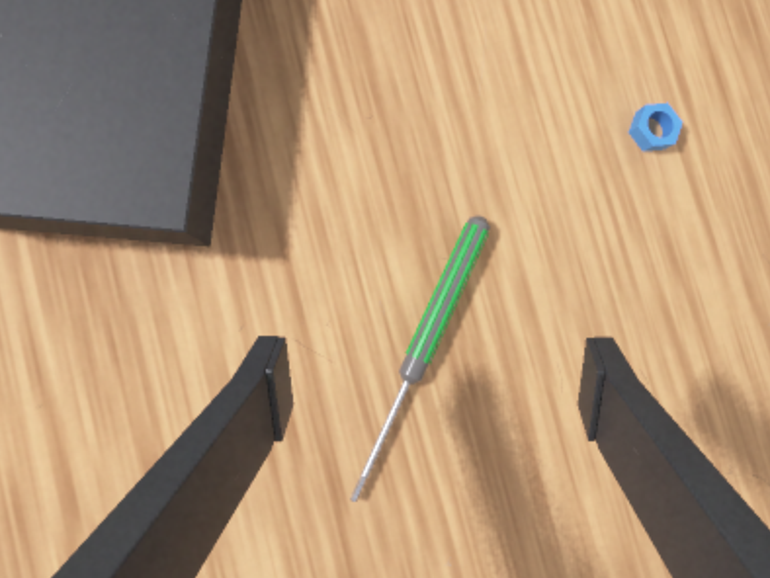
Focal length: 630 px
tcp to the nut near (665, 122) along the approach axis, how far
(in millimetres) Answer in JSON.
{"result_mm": 143}
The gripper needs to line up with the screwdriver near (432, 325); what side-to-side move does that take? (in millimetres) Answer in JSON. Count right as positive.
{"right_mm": -2}
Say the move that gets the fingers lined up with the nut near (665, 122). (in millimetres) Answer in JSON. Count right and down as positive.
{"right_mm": 105, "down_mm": -30}
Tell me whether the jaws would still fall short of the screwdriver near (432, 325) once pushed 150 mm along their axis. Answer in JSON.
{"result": false}
